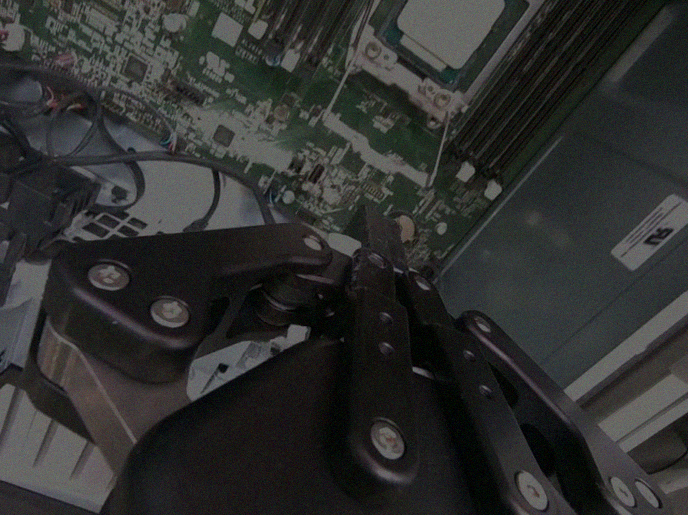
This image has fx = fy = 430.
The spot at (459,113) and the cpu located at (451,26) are 4.7 cm apart.
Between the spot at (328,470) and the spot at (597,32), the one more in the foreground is the spot at (328,470).
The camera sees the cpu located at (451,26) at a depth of 22.0 cm.
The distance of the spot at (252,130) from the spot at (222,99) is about 2.4 cm.
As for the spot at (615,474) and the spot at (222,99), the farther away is the spot at (222,99).
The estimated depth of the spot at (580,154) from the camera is 22.2 cm.
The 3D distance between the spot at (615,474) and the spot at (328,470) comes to 6.4 cm.
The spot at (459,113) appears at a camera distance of 24.8 cm.
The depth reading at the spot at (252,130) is 25.6 cm.
